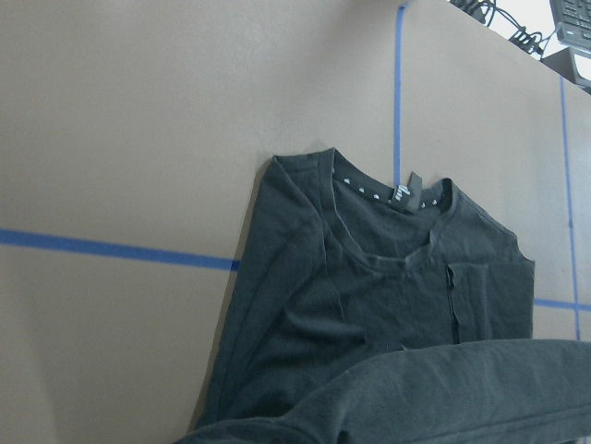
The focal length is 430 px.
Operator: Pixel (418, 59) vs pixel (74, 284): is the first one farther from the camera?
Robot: Yes
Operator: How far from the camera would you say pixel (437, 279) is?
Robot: Roughly 49.5 centimeters
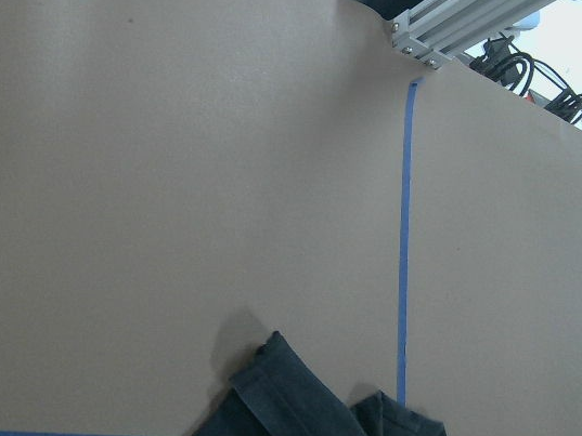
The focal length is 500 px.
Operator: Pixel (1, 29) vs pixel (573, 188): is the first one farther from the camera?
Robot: No
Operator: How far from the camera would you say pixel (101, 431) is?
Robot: Roughly 30.2 centimeters
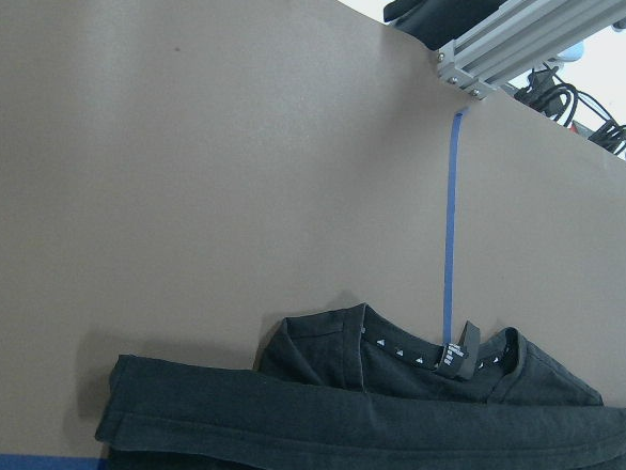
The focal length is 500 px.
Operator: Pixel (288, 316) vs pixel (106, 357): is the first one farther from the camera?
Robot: Yes
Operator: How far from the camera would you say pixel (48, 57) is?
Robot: Roughly 32.1 centimeters
